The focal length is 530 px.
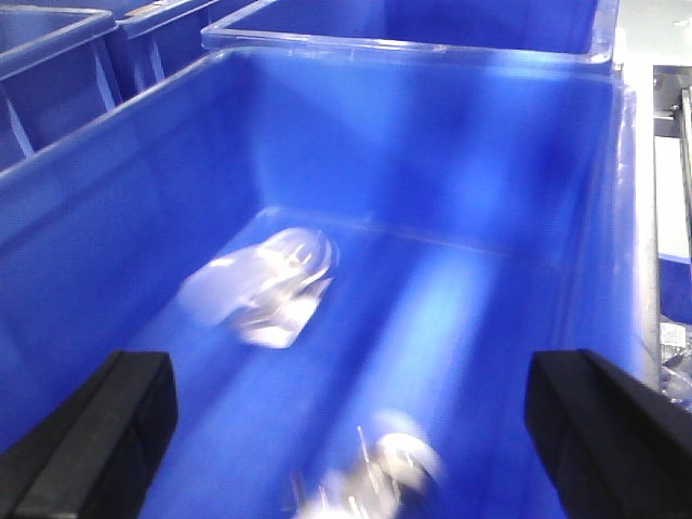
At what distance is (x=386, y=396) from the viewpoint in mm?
348

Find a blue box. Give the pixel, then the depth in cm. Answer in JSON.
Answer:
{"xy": [541, 183], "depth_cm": 39.8}

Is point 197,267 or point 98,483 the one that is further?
point 197,267

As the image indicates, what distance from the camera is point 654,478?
0.252 feet

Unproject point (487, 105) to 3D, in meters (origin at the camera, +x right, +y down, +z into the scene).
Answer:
(0.100, -0.097, 0.383)

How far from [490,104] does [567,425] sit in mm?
322

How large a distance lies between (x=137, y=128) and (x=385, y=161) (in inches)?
7.54

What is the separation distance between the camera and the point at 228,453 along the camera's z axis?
320mm

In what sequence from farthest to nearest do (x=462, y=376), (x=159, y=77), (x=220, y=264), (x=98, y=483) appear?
(x=159, y=77) > (x=220, y=264) > (x=462, y=376) > (x=98, y=483)

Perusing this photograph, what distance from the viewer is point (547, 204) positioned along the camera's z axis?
0.404 meters

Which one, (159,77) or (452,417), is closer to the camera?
(452,417)

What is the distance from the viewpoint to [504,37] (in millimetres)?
773

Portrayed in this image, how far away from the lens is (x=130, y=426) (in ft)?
0.291

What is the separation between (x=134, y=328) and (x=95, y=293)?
0.049 meters

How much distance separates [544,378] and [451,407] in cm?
24.6

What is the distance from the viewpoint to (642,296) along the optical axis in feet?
0.603

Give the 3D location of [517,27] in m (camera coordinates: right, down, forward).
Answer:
(0.239, -0.301, 0.758)

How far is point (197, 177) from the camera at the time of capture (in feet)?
1.368
